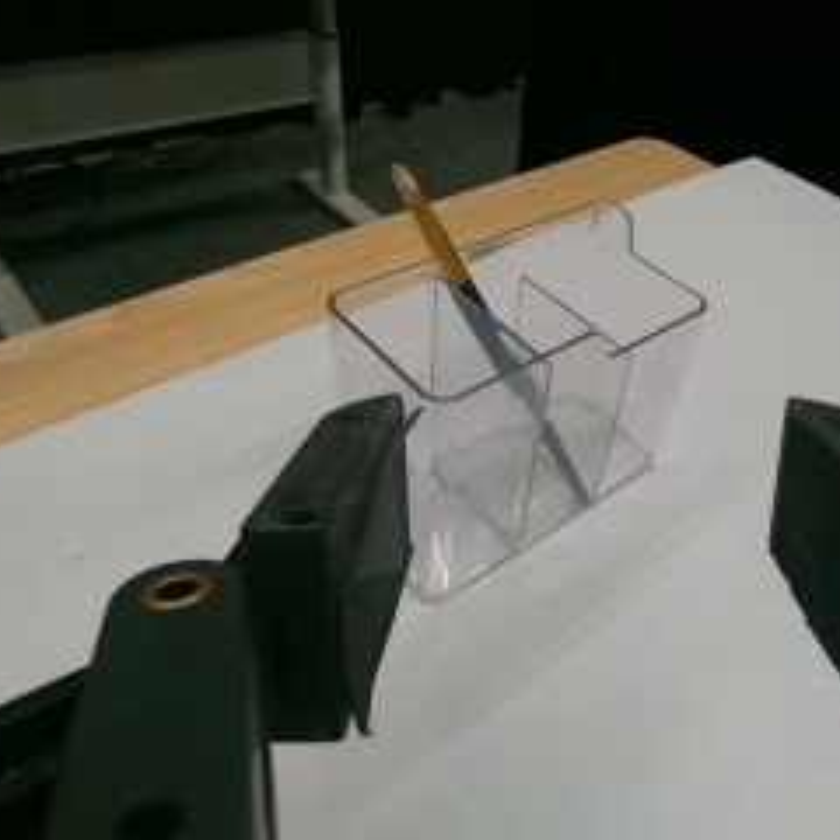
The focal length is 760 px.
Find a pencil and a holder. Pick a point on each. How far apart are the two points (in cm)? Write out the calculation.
Pencil: pixel (432, 232), depth ≈ 25.0 cm
Holder: pixel (537, 379), depth ≈ 22.9 cm
Difference across the image ≈ 6.0 cm
Depth difference = 25.0 - 22.9 = 2.1 cm
Total distance = sqrt(difference across the image^2 + depth difference^2) = sqrt(6.0^2 + 2.1^2) = 6.4 cm
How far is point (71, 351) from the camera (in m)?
0.385
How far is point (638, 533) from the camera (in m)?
0.311
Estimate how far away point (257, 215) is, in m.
1.759
